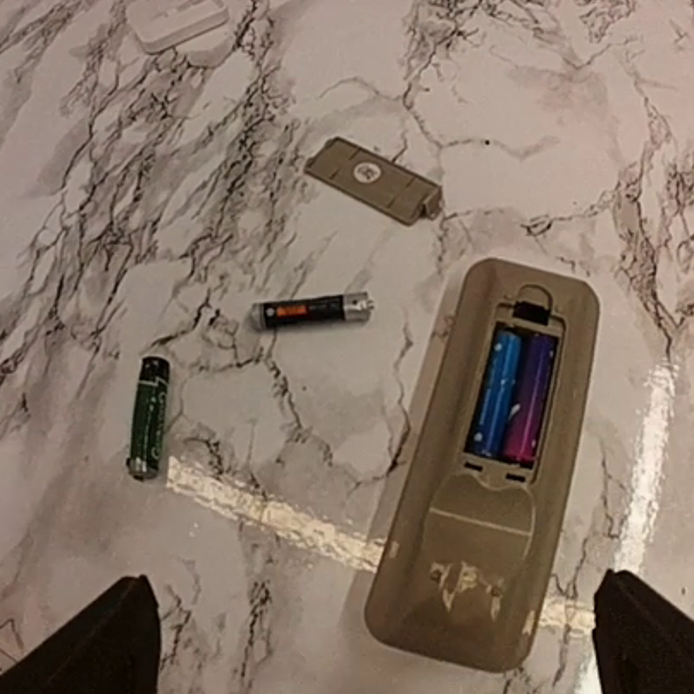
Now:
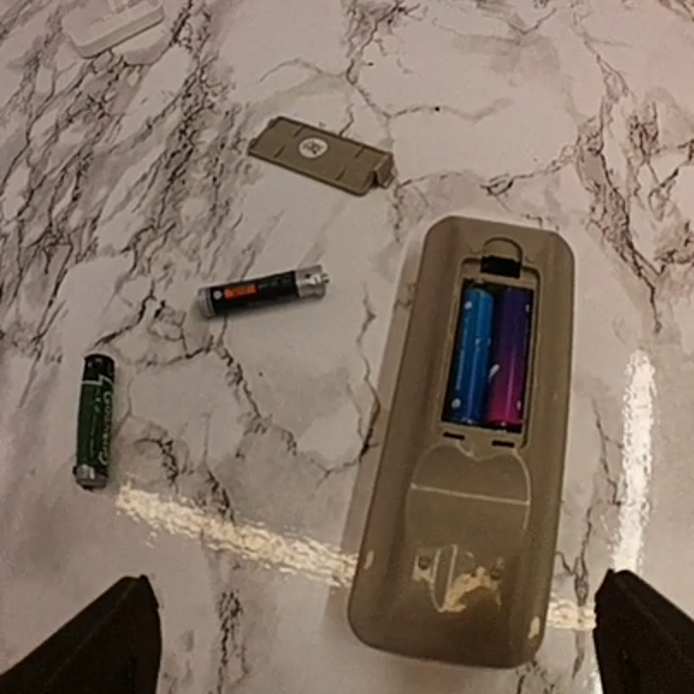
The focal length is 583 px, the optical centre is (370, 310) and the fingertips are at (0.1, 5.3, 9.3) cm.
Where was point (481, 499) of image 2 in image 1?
[490, 527]
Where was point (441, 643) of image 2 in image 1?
[442, 646]
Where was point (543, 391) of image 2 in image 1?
[556, 432]
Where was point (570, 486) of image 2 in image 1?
[571, 517]
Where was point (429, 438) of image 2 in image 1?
[451, 466]
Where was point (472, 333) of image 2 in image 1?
[499, 373]
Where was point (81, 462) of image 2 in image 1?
[135, 455]
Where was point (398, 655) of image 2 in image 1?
[405, 651]
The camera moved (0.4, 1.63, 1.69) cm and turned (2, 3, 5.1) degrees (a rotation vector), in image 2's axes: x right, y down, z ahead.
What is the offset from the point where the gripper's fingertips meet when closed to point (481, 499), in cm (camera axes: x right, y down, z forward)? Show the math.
In image 1: (490, 527)
Lens distortion: too large to triangulate
Depth by eye ≈ 13.5 cm
Right of the camera ≈ 2.7 cm
Down from the camera ≈ 4.6 cm
Offset = (right, down, depth) - fingertips = (2.7, 4.6, 13.5) - (0.1, 5.3, 9.3) = (2.6, -0.7, 4.2) cm
If I closed now, would that point be between the fingertips? no
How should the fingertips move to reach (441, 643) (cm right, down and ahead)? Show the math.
In image 1: (442, 646)
Lens distortion: too large to triangulate
Depth by eye ≈ 11.9 cm
Right of the camera ≈ 1.6 cm
Down from the camera ≈ 7.7 cm
Offset = (right, down, depth) - fingertips = (1.6, 7.7, 11.9) - (0.1, 5.3, 9.3) = (1.5, 2.4, 2.6) cm
If I closed now, would that point be between the fingertips? no
